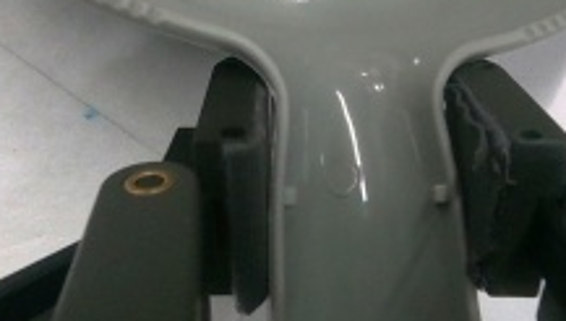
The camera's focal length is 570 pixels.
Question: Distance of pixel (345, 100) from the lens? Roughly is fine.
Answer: ~0.10 m

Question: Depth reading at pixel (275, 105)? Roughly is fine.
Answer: ~0.09 m

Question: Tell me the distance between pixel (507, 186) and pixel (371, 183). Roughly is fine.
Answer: ~0.02 m

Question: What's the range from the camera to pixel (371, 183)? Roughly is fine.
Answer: ~0.09 m

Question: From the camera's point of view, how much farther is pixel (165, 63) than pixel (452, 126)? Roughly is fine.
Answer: ~0.03 m

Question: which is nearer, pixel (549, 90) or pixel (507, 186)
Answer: Pixel (507, 186)

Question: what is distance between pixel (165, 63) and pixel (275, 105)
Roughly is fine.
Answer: ~0.04 m

